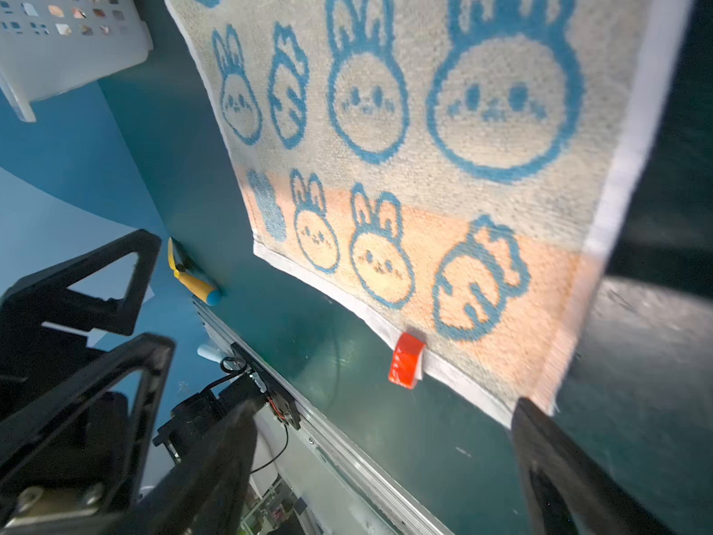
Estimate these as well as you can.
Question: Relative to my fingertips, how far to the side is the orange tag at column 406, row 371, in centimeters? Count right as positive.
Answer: +1.8

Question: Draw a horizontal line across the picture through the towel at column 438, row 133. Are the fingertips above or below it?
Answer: below

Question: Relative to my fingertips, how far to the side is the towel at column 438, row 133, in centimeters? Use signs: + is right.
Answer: +2.7

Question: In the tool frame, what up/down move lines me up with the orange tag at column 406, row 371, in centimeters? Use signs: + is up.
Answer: -4.4

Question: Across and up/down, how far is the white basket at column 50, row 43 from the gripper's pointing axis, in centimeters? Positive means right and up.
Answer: (-23.3, +11.4)

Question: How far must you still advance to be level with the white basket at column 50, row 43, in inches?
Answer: 7.8

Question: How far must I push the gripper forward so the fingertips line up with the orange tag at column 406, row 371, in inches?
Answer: 2.3

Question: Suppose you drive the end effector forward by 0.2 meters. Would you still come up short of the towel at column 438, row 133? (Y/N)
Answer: N

